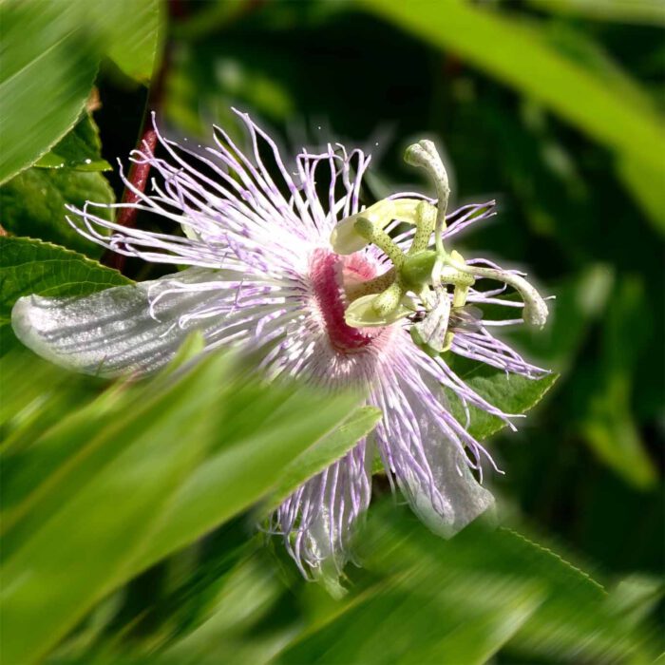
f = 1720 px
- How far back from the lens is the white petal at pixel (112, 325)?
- approx. 0.213 meters
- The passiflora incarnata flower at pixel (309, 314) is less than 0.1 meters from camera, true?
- no
